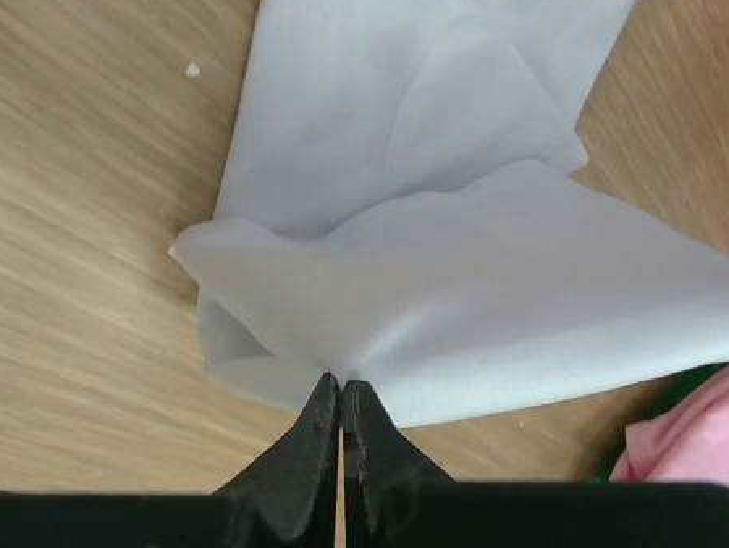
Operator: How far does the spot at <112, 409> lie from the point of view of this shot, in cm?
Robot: 30.5 cm
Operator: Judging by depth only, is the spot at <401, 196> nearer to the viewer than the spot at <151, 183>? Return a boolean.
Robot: false
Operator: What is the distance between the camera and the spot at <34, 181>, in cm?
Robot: 25.2 cm
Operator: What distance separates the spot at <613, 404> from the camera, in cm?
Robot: 55.0 cm
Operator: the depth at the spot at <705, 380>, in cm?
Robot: 57.3 cm
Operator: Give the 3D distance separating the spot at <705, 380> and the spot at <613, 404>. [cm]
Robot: 9.8 cm
